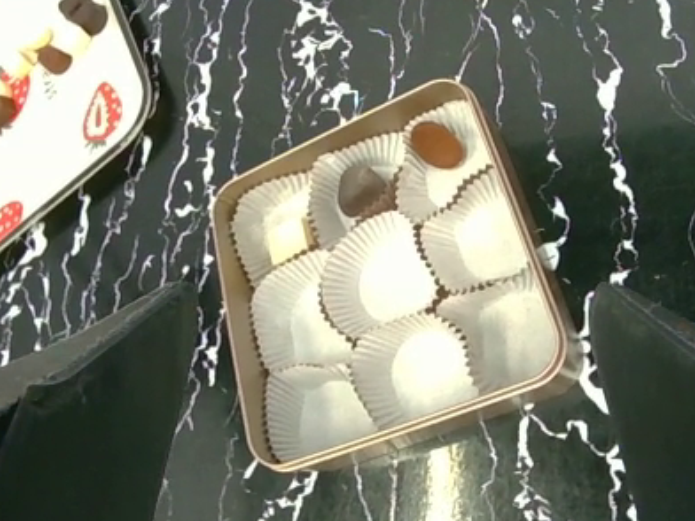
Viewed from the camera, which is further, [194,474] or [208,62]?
[208,62]

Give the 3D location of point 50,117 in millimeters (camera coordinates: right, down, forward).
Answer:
(-271, -131, 646)

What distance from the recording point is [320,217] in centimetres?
45.0

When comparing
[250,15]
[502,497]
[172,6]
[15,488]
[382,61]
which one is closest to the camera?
[15,488]

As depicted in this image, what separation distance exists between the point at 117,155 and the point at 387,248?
0.29 m

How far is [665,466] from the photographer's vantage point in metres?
0.11

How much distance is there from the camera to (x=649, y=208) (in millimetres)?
377

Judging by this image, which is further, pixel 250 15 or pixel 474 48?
pixel 250 15

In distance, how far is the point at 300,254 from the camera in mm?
450

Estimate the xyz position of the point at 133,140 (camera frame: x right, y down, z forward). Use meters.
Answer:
(-0.178, -0.101, 0.590)

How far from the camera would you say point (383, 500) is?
411 millimetres

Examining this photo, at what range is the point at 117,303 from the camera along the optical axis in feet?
1.80

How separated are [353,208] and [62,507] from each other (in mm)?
360

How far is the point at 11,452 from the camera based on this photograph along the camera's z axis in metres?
0.08

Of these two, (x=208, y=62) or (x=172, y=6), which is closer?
(x=208, y=62)

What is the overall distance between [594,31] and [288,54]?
233mm

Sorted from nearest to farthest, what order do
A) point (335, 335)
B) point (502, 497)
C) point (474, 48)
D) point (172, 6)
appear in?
point (502, 497), point (335, 335), point (474, 48), point (172, 6)

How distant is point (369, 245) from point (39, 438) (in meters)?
0.34

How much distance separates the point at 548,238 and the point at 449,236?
0.192 feet

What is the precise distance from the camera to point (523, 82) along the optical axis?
17.07 inches

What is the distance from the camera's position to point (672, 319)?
0.11 meters

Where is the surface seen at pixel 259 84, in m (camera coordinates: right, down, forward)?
(-0.068, -0.138, 0.541)

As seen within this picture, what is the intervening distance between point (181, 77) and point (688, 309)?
431 millimetres
